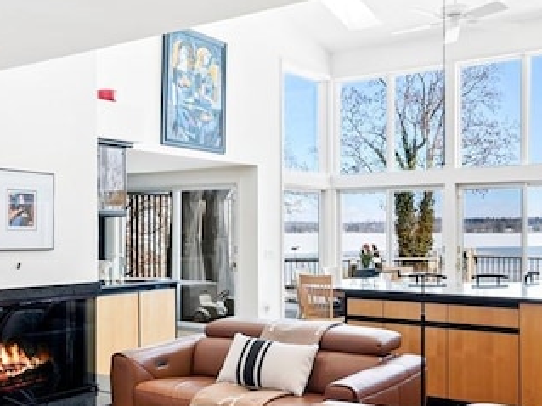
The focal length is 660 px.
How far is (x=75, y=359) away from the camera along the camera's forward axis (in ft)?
15.9

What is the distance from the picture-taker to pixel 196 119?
293 inches

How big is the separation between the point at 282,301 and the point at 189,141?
8.13 feet

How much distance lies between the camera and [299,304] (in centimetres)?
729

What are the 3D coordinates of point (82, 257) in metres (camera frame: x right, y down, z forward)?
(-1.38, 0.40, 4.88)

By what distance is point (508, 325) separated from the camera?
15.2 ft

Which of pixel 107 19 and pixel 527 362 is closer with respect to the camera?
pixel 107 19

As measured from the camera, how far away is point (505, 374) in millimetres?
4631

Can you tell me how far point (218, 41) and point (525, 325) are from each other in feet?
16.5

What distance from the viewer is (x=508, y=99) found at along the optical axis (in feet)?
28.0

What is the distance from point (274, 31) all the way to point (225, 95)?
1490 mm

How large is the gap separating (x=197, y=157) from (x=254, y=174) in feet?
3.13

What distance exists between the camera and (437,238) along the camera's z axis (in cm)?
897

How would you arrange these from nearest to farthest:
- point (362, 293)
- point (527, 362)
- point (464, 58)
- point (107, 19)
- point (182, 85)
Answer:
point (107, 19)
point (527, 362)
point (362, 293)
point (182, 85)
point (464, 58)

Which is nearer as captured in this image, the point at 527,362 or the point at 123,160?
the point at 527,362

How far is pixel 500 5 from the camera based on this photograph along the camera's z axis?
6086 millimetres

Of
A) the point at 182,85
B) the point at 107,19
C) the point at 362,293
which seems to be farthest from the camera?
the point at 182,85

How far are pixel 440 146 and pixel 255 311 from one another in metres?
3.39

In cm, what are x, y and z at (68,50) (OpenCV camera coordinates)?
(-96, -72, 323)

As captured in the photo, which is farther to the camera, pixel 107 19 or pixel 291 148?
pixel 291 148

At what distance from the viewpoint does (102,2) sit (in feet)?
8.40

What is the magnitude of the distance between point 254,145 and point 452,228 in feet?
9.45

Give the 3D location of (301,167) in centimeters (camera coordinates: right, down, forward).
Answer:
(44, -50, 944)
